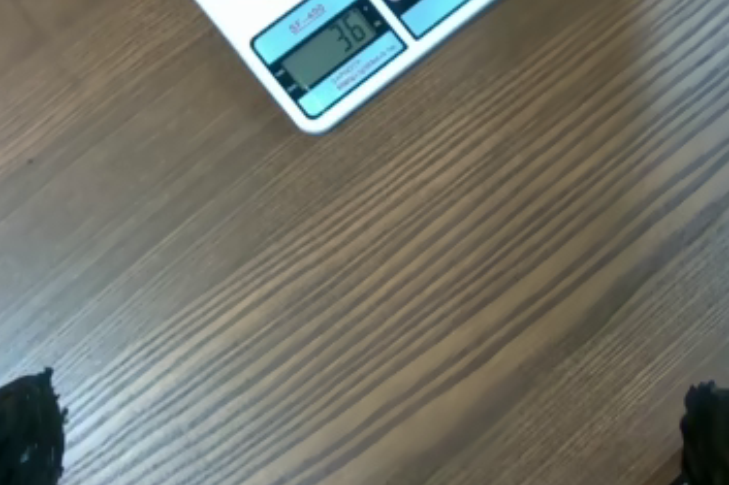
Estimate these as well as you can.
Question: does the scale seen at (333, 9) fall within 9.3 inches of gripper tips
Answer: No.

